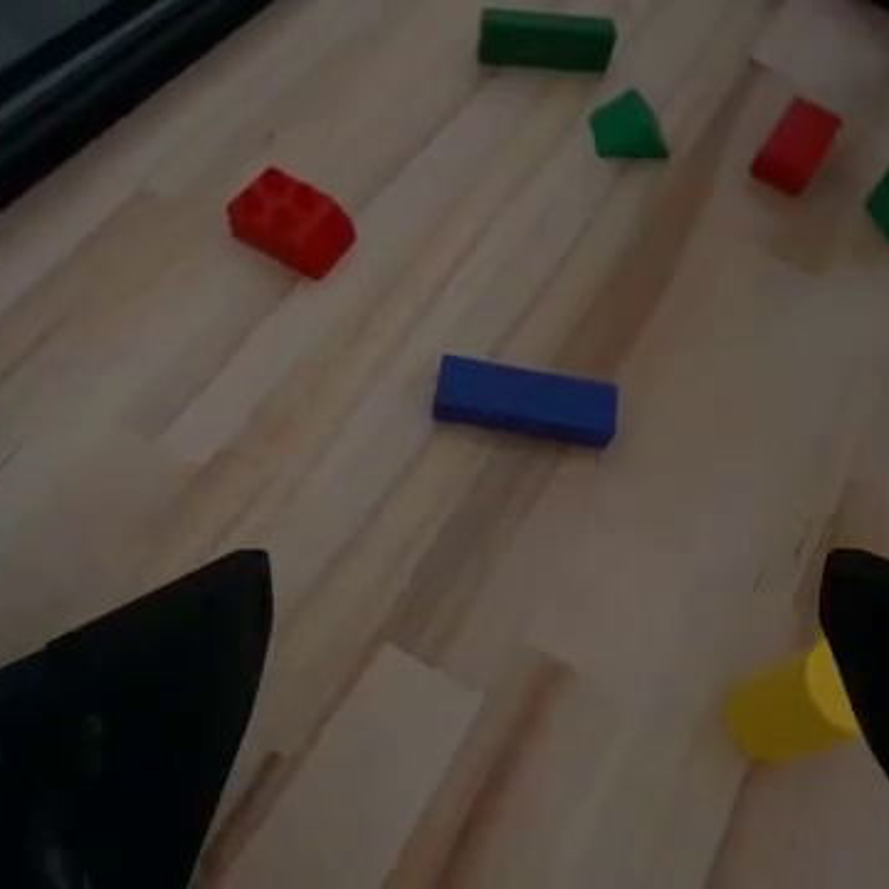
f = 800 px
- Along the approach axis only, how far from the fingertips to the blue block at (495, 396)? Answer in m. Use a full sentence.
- For the fingertips to be even with the blue block at (495, 396), the arm must advance 0.219 metres.
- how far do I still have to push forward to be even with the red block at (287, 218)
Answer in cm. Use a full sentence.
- The remaining forward travel before the fingers are even with the red block at (287, 218) is 27.1 centimetres.
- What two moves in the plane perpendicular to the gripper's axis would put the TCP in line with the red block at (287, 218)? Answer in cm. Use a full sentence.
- Aligning the claw with the red block at (287, 218) in the gripper's frame takes 9.7 centimetres to the left and 3.2 centimetres up.
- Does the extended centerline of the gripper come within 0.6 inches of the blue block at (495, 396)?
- no
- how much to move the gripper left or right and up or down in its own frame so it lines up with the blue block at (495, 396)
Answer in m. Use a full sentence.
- To line the gripper up with the blue block at (495, 396) in its own frame, it should move 0.006 metres to the left and 0.035 metres down.
